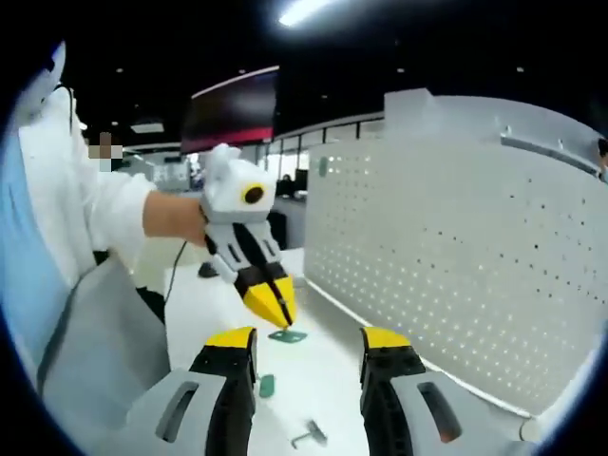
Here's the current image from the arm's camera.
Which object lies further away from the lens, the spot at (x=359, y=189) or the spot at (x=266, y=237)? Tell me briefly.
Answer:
I think the spot at (x=359, y=189).
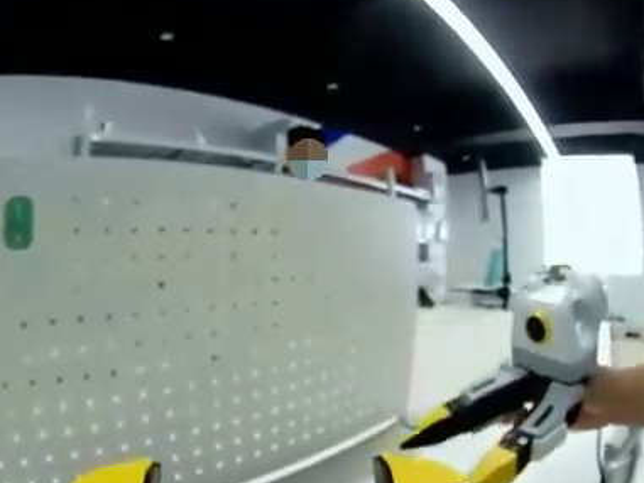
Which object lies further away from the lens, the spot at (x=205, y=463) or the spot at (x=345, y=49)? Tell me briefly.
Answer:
I think the spot at (x=345, y=49).
